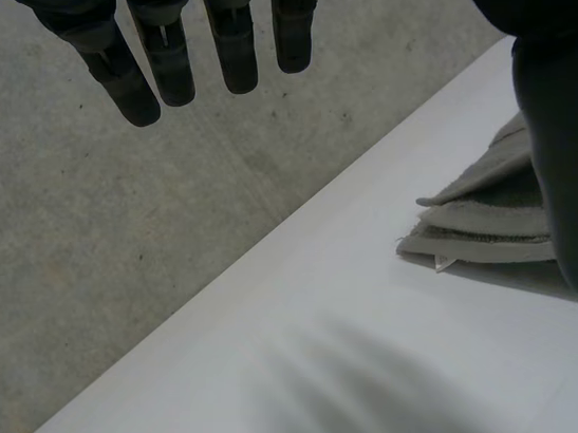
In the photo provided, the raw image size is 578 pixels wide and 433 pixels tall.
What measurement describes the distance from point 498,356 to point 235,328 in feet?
1.001

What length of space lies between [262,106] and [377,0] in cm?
31.0

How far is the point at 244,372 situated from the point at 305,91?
0.502 metres

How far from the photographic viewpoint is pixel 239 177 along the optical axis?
684mm

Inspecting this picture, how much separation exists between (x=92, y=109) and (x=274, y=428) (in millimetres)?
507

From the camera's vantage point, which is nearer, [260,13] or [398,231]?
[398,231]

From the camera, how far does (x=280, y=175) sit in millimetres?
711

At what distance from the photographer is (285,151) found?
713 millimetres

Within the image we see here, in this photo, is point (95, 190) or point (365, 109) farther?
point (365, 109)

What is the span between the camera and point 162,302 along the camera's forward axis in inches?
25.40

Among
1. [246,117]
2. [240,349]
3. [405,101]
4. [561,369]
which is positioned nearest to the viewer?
[561,369]

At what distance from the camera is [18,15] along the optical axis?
560 mm

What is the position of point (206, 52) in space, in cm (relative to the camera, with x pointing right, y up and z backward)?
(-12.8, 25.6, -65.6)

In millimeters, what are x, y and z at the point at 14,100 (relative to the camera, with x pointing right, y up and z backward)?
(-363, 153, -563)

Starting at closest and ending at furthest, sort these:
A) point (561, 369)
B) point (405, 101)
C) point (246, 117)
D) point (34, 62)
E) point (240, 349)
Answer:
1. point (561, 369)
2. point (240, 349)
3. point (34, 62)
4. point (246, 117)
5. point (405, 101)

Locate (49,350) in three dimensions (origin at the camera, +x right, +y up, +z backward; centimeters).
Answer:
(-33.8, -18.9, -59.0)

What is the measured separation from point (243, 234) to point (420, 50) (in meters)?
0.502

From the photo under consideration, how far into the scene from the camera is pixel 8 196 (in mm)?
565

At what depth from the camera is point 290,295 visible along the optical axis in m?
0.460

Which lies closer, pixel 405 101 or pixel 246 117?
pixel 246 117

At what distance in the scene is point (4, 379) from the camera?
57.1 cm

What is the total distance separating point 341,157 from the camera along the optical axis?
0.753 meters

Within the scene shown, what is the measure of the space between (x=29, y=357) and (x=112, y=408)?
17.9 centimetres
